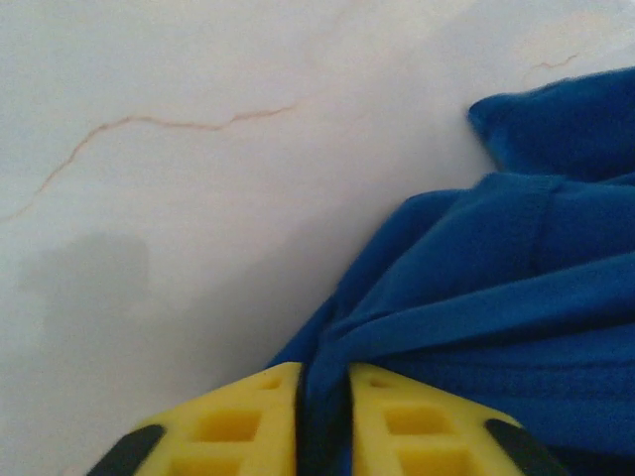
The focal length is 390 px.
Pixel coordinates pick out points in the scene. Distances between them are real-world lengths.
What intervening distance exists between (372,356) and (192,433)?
0.138 feet

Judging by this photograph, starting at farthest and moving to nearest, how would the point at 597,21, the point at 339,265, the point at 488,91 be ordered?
the point at 597,21 → the point at 488,91 → the point at 339,265

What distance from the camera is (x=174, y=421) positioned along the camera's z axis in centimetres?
6.5

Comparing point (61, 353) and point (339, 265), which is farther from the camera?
point (339, 265)

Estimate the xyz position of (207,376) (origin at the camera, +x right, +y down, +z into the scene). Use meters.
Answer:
(-0.037, 0.047, 0.131)

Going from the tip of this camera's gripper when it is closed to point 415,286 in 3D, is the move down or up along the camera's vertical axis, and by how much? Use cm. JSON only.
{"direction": "up", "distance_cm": 2.2}

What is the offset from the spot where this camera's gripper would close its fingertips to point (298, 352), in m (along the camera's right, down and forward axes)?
(-0.009, 0.006, 0.044)

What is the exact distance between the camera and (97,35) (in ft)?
0.40

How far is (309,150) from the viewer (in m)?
0.16

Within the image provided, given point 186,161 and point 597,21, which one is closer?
point 186,161

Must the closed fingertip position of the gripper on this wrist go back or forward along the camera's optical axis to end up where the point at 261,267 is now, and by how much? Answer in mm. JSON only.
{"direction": "forward", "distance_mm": 50}

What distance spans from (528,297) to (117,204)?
0.12 m

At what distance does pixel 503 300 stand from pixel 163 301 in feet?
0.33

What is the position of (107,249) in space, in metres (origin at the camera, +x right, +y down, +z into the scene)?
(-0.065, 0.004, 0.119)

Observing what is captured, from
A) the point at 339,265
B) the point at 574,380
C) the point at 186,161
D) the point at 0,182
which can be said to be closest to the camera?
the point at 574,380

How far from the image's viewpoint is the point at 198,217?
134mm

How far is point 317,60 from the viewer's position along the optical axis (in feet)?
0.53

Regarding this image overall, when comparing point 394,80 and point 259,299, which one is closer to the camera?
point 259,299

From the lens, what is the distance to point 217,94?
14.0 cm

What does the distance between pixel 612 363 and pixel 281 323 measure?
100 millimetres

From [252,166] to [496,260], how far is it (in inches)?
3.50

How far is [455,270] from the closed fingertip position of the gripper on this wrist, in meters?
0.04

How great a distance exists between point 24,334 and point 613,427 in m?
0.14

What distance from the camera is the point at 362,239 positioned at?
0.544 ft

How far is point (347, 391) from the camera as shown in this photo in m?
0.09

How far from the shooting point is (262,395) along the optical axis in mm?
74

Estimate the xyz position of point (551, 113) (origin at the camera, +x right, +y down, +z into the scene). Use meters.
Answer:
(0.105, -0.056, 0.174)
